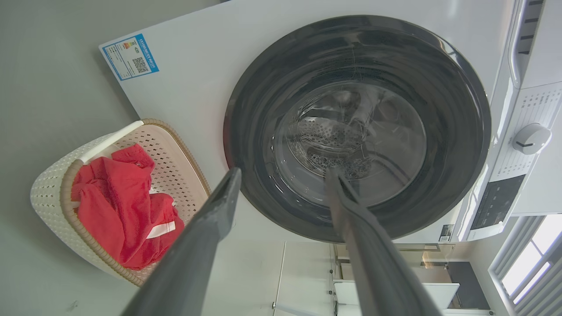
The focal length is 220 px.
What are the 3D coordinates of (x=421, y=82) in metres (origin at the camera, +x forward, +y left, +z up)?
(0.322, -0.214, 0.132)

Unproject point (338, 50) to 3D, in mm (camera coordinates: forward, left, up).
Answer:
(322, -86, 180)

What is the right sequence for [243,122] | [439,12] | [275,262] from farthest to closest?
[275,262], [243,122], [439,12]

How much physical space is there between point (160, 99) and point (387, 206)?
0.547 m

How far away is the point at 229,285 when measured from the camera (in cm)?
81.1

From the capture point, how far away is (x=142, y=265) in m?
0.409

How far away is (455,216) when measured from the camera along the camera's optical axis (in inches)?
18.78

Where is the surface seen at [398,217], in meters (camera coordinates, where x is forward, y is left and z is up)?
(0.475, -0.262, -0.111)

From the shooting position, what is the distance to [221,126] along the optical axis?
44.6 cm

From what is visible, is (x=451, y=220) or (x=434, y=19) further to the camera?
(x=451, y=220)

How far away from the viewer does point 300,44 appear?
329 mm

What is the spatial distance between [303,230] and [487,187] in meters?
0.413

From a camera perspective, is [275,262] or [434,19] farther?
[275,262]

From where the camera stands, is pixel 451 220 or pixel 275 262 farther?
pixel 275 262

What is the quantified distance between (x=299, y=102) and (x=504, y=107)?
13.16 inches

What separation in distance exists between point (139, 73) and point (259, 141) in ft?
0.914

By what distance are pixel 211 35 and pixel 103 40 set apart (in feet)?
0.921

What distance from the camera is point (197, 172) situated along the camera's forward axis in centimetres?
48.2

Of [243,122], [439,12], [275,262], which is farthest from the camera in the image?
[275,262]

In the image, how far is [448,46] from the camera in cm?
29.9

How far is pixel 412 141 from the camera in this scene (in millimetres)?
396

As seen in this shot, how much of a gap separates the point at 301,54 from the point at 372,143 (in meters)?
0.236

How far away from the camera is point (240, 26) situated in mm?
346
